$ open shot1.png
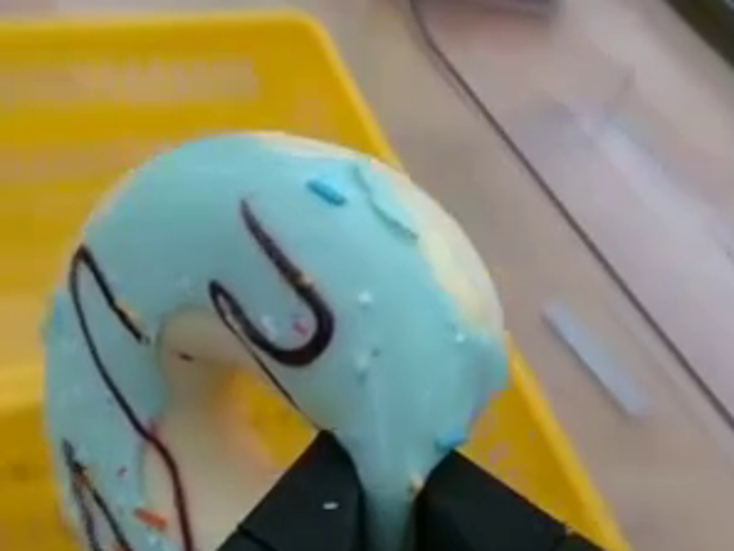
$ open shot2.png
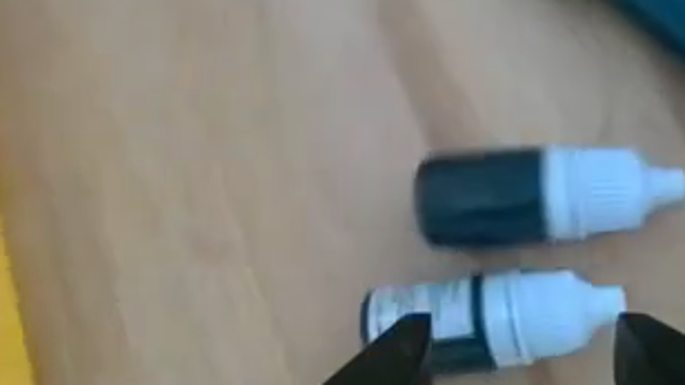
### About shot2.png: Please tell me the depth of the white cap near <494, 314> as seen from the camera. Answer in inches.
That's 4.9 in.

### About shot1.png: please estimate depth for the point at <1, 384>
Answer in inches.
5.5 in from the camera.

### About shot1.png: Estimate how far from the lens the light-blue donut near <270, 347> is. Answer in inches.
Its depth is about 3.7 in.

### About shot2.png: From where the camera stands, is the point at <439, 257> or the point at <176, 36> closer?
the point at <439, 257>

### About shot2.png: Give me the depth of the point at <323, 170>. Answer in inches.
6.3 in, roughly.

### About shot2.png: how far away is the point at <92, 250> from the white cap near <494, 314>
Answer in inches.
Looks like 4.0 in.

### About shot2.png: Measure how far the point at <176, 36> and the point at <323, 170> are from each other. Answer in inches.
Around 2.0 in, point to point.

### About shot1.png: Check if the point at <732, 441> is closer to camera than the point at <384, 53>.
yes

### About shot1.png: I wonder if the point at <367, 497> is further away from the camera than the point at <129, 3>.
no

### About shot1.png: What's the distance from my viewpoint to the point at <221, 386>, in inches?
4.5 in from the camera.

